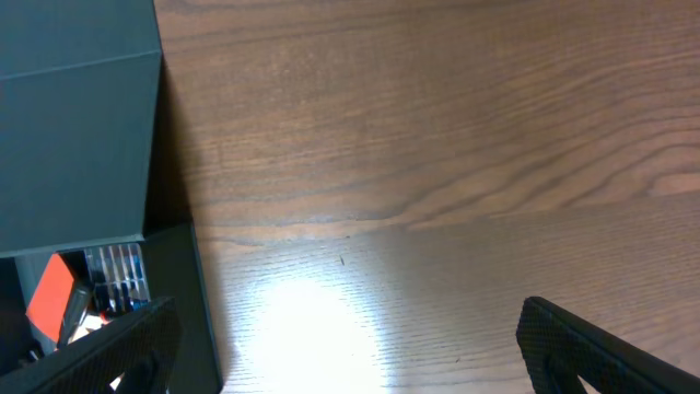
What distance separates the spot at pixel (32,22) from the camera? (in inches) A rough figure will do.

13 in

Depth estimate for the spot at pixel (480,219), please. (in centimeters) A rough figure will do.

34 cm

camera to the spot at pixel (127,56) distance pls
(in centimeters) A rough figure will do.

34 cm

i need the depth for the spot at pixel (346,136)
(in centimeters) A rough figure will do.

34 cm

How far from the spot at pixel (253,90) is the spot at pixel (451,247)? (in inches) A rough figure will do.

10 in

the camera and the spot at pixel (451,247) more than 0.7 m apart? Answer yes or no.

no

